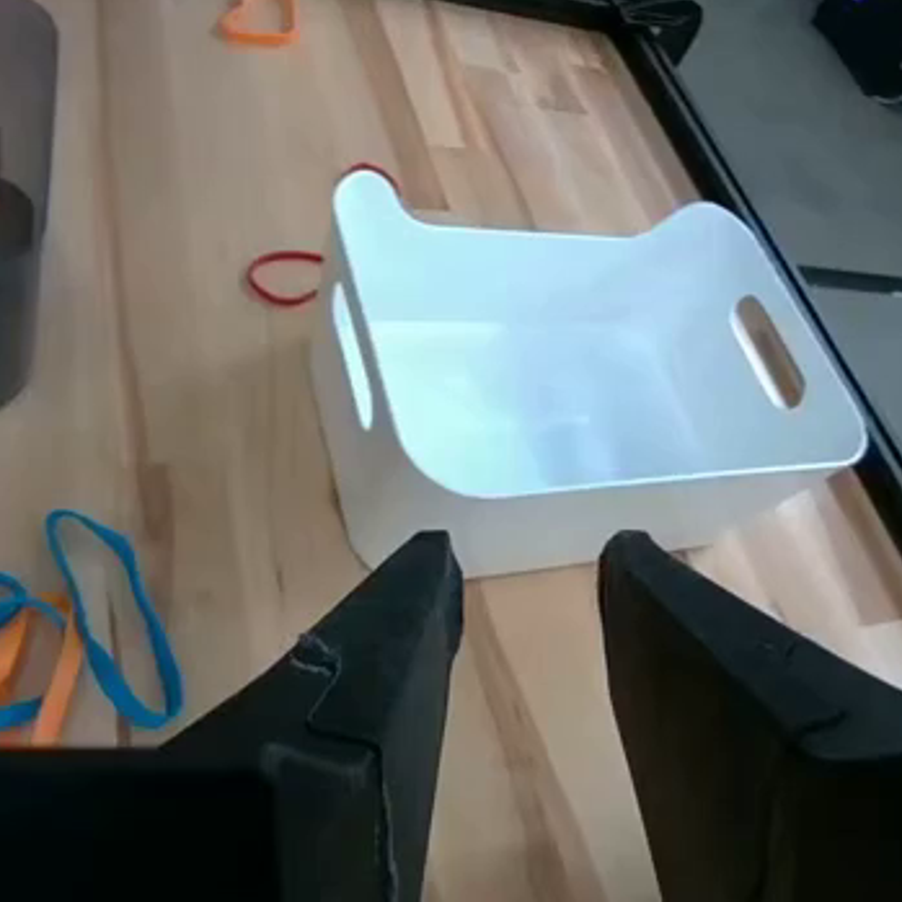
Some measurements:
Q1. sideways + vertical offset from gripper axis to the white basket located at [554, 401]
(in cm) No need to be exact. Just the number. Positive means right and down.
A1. 3, 7

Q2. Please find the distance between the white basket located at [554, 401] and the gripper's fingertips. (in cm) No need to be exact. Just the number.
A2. 28

